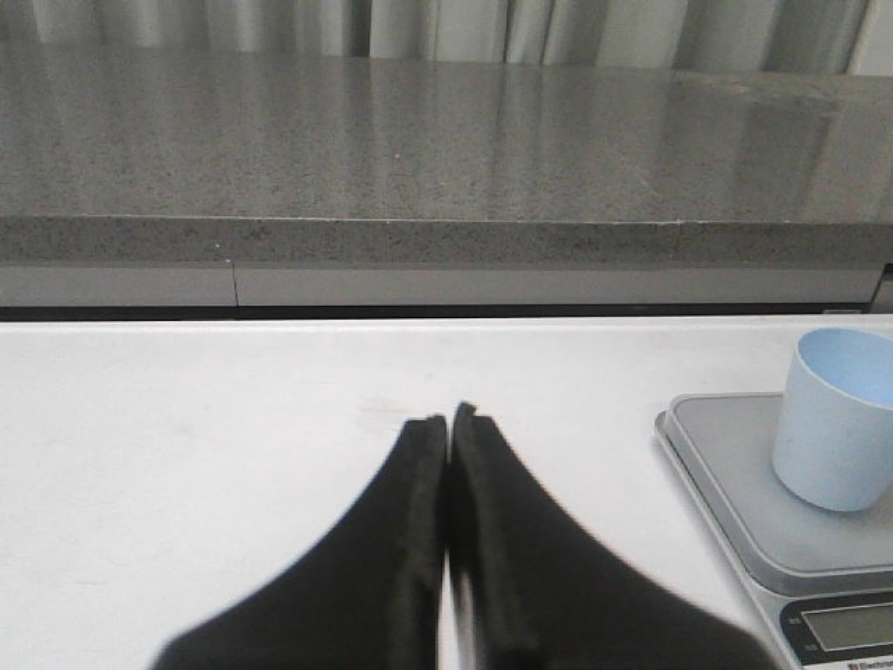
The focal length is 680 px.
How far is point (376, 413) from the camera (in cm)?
49.1
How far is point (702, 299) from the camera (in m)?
0.64
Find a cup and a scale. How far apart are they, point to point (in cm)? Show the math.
Cup: pixel (832, 457), depth ≈ 36.4 cm
Scale: pixel (814, 566), depth ≈ 35.3 cm
Gap in the image plane ≈ 5.5 cm
Depth gap = 36.4 − 35.3 = 1.1 cm
Straight-line distance = √(gap in the image plane² + depth gap²) = √(5.5² + 1.1²) = 5.6 cm
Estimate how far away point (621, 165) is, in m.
0.70
